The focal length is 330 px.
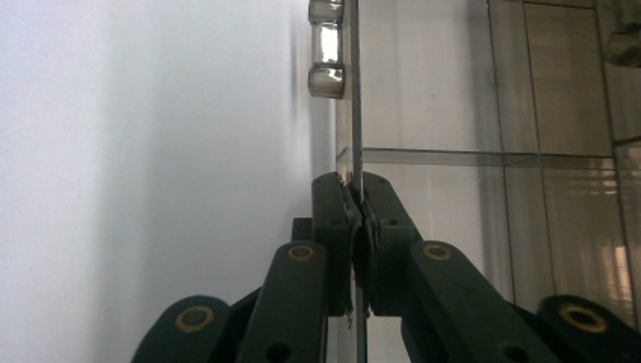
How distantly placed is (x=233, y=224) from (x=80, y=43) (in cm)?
9.4

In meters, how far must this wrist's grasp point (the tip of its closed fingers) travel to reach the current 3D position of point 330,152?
0.027

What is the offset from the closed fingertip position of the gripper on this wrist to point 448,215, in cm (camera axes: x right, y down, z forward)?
(4.0, 0.7, 1.3)

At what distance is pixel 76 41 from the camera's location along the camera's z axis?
129mm

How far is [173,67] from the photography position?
0.428 feet

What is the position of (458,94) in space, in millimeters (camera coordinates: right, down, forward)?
(59, -37, 140)

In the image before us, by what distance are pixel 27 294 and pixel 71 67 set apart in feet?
0.286

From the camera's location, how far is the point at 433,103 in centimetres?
13.8

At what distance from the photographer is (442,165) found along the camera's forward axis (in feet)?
0.416

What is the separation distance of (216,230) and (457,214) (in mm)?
92

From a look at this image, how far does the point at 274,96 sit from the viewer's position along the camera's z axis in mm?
132

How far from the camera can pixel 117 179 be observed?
0.125 m

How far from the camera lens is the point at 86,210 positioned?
0.123 m

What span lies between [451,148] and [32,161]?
0.522 feet

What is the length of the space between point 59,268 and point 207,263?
0.054 metres

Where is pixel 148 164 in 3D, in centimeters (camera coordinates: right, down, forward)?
(-6.6, -0.7, 12.6)

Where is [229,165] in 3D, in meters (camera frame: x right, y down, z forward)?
(-0.035, -0.006, 0.128)

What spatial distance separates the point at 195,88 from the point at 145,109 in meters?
0.021

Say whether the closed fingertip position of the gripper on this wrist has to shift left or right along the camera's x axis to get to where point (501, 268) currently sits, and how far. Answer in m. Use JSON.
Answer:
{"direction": "right", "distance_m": 0.061}

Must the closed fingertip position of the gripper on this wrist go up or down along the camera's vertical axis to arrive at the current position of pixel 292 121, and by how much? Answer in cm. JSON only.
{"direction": "up", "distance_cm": 3.0}

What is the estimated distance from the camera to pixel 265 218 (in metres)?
0.127

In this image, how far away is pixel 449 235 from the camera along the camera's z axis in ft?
0.408
